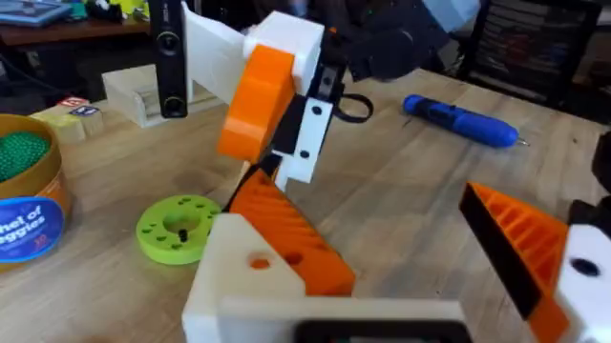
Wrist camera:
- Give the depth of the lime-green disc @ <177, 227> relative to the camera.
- about 38.7 cm
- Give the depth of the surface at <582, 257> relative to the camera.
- about 11.9 cm
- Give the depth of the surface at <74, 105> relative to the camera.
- about 53.5 cm
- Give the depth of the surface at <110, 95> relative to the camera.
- about 58.6 cm
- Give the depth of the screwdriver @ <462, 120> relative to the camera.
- about 63.0 cm
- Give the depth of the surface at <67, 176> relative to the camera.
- about 44.5 cm
